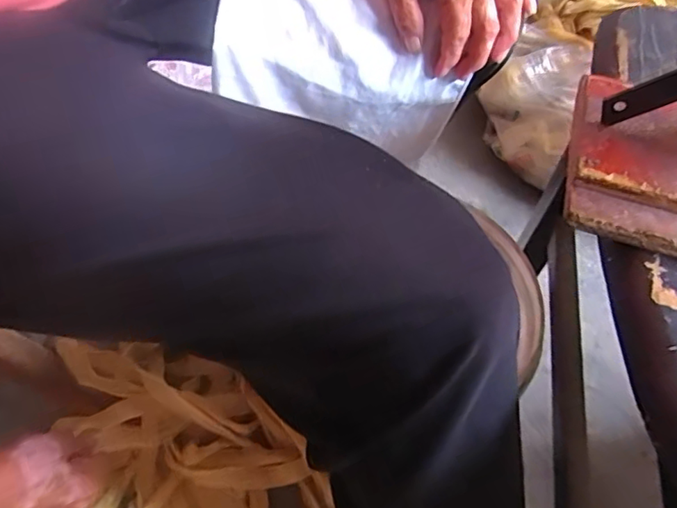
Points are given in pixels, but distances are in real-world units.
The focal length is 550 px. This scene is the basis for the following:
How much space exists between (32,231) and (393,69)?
283 mm

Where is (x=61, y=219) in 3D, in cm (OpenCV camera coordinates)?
(-12.4, -1.7, 24.3)

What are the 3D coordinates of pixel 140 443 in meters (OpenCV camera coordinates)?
(-0.206, 0.189, 0.598)

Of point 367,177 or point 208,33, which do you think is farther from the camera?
point 208,33

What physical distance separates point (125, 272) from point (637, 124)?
274 mm

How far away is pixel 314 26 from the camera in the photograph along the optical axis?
385 mm

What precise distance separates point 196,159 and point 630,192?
0.21 meters

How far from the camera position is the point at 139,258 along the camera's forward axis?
25.0 centimetres

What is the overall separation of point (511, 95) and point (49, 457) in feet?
2.43

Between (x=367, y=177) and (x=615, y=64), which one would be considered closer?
(x=367, y=177)

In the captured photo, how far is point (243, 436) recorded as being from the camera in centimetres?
59.4

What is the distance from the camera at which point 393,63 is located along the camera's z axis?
1.348 feet

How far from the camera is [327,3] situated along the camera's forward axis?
1.249ft

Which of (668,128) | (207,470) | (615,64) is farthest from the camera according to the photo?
(207,470)

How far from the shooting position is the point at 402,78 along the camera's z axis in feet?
1.37

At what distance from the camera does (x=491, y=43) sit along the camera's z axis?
39.3 cm

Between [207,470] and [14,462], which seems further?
[207,470]

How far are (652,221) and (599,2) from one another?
712 mm

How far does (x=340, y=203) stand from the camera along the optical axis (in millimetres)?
227

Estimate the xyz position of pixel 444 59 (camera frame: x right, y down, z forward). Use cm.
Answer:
(8.0, -14.9, 40.1)

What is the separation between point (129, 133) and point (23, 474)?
26.9 centimetres

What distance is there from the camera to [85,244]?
0.25 metres

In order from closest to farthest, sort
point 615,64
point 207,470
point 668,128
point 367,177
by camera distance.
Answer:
point 367,177 < point 668,128 < point 615,64 < point 207,470
